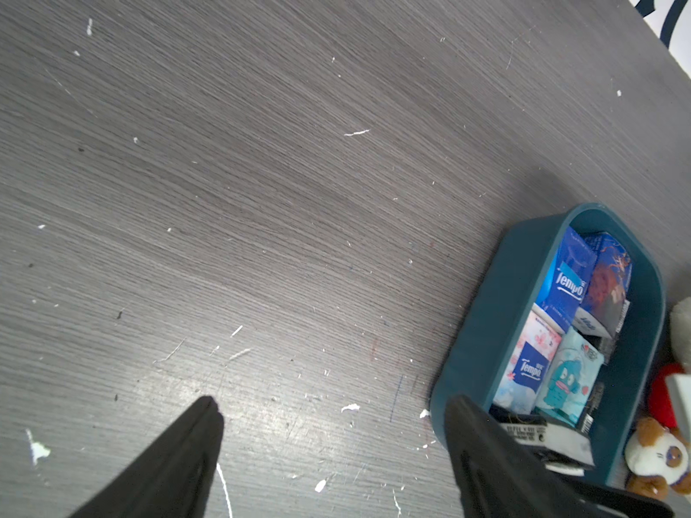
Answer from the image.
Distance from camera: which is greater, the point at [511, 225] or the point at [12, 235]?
Probably the point at [511, 225].
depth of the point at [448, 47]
Somewhere near 271mm.
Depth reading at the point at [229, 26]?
I'd say 197mm.
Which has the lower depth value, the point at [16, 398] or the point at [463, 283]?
The point at [16, 398] is nearer the lens.
